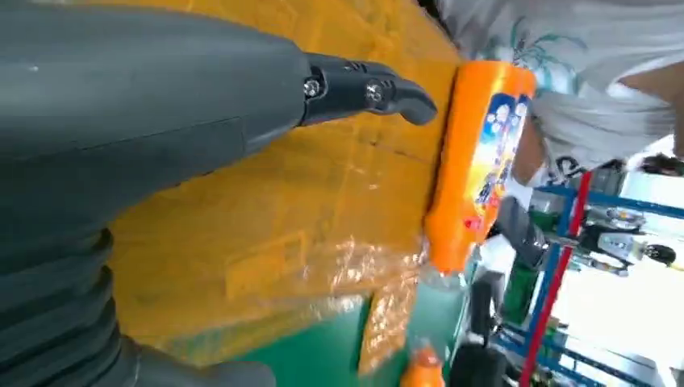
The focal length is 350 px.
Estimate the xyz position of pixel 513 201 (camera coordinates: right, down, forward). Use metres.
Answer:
(0.398, 0.016, 0.827)

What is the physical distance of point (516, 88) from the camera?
16.52 inches

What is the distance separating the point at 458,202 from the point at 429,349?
0.813 ft

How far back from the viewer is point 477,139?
1.395ft

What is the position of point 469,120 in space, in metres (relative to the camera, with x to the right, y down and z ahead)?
(0.150, -0.092, 0.427)

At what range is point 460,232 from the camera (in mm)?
443

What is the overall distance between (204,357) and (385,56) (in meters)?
0.282

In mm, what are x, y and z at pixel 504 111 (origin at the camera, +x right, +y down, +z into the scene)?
(192, -102, 420)

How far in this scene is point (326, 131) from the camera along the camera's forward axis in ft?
0.897

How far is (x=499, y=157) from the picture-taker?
1.424 ft

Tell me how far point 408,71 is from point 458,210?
18.9cm

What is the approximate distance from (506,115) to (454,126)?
6.2cm

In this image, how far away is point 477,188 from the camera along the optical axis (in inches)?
17.00

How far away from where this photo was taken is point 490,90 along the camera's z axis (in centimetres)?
41.5

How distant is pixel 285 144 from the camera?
0.245 m

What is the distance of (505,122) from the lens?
0.424 m
